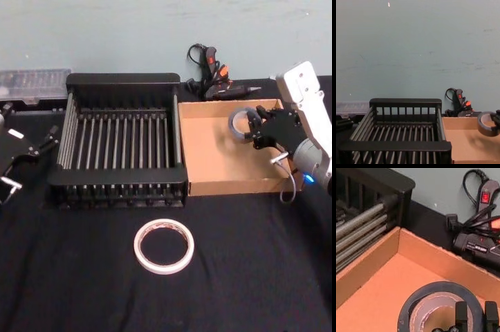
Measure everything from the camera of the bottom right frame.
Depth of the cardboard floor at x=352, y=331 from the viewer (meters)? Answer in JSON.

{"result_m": 0.249}

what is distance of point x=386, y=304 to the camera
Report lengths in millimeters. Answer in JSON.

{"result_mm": 273}

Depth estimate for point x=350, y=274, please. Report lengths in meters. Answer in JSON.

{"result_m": 0.255}

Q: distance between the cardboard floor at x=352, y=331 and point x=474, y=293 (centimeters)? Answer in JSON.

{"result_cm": 13.4}

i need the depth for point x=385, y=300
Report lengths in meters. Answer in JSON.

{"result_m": 0.276}

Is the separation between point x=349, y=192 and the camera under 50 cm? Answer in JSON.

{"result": true}

